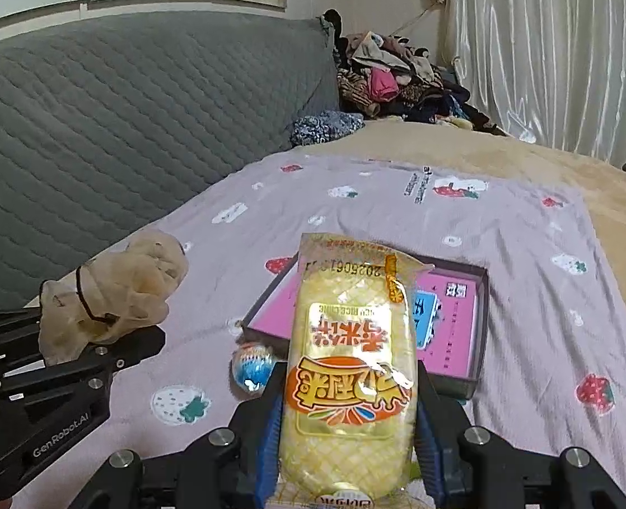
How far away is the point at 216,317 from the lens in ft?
1.62

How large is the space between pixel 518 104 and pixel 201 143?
85.84 inches

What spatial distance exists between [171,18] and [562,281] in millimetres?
1257

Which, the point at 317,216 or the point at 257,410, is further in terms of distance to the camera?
the point at 317,216

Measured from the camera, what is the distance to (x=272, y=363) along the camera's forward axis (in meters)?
0.38

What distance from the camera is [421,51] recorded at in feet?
6.89

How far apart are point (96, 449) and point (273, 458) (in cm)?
37.6

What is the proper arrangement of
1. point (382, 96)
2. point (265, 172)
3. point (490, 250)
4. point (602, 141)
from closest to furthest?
point (490, 250) < point (265, 172) < point (382, 96) < point (602, 141)

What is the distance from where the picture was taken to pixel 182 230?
729mm

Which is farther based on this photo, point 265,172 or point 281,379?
point 265,172

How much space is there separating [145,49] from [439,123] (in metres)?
1.52

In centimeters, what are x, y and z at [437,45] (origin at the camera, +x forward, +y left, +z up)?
(219.3, -90.4, 165.5)

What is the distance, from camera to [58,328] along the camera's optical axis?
0.460 ft

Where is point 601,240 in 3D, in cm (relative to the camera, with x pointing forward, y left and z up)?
(58.4, -65.5, 4.8)

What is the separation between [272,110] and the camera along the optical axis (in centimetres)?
128.0

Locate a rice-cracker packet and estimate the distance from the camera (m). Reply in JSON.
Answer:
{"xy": [351, 367], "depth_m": 0.096}

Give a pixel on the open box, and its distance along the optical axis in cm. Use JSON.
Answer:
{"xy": [472, 328], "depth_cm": 42.7}

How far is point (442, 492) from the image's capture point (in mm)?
57

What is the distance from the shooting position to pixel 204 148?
3.301 ft
